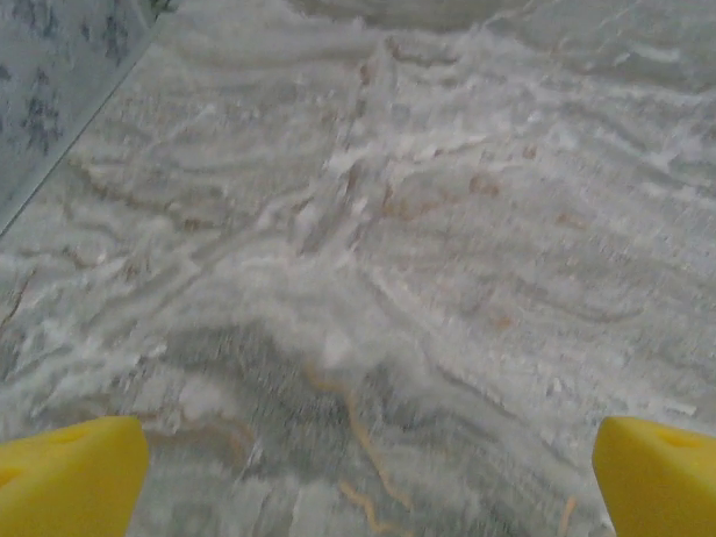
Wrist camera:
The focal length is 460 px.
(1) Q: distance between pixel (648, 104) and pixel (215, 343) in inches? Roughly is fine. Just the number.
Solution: 10
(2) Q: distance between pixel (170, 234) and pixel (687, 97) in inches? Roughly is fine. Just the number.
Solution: 11
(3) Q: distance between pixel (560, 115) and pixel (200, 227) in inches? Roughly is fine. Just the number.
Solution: 8
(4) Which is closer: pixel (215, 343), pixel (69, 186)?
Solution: pixel (215, 343)
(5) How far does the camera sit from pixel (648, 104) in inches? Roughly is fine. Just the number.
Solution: 10
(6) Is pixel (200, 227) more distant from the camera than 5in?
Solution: Yes
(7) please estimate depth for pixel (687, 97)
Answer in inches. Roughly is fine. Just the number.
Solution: 10
